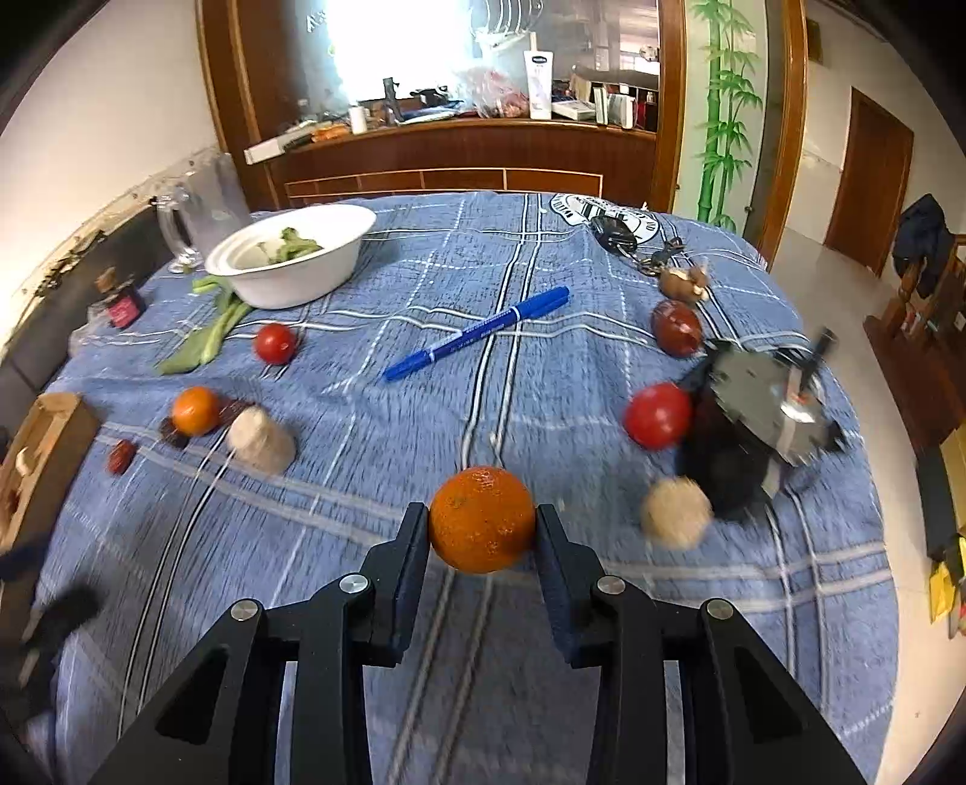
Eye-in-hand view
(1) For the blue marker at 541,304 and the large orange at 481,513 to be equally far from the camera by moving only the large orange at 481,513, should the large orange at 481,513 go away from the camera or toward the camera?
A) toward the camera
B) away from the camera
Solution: B
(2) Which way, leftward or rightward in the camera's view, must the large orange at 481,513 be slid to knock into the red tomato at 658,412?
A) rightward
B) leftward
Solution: A
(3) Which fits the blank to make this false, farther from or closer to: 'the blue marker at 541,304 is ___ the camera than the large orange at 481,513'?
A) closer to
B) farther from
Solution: A
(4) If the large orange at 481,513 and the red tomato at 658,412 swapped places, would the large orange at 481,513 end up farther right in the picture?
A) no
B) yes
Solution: B
